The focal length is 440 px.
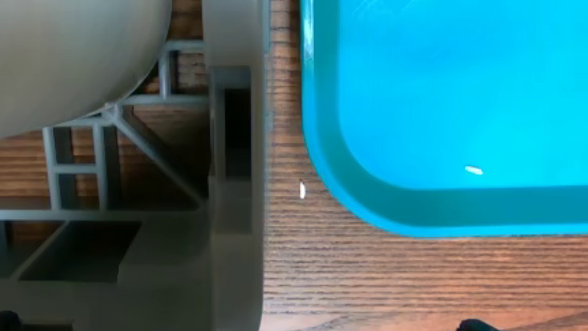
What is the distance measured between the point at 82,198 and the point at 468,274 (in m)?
0.166

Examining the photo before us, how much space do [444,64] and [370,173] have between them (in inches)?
1.91

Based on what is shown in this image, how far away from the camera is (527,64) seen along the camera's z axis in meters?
0.177

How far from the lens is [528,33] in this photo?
6.87 inches

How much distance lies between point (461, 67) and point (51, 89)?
14.5 cm

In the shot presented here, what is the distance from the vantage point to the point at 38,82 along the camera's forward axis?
74mm

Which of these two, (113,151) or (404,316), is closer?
(113,151)

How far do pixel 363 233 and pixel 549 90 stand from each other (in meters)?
0.088

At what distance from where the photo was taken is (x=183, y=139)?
0.561 ft

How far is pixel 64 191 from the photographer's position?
0.161m

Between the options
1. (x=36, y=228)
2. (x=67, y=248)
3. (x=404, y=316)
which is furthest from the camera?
(x=404, y=316)

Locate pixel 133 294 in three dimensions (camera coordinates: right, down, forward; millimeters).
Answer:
(-42, 34, 112)

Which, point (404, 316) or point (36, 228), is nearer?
point (36, 228)

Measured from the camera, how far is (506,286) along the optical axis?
20.3 cm

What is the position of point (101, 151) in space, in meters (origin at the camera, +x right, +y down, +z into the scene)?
(-0.071, -0.005, 0.157)

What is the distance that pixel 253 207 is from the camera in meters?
0.081

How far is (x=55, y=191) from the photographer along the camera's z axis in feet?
0.516

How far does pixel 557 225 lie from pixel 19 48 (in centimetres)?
18.3

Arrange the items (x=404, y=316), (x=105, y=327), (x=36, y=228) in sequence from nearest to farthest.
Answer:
(x=105, y=327) < (x=36, y=228) < (x=404, y=316)

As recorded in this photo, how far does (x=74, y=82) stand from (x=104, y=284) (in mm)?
58

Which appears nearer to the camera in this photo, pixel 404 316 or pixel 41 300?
pixel 41 300

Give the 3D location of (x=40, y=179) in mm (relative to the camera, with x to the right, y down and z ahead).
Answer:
(-104, 5, 169)

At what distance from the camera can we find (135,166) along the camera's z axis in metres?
0.169
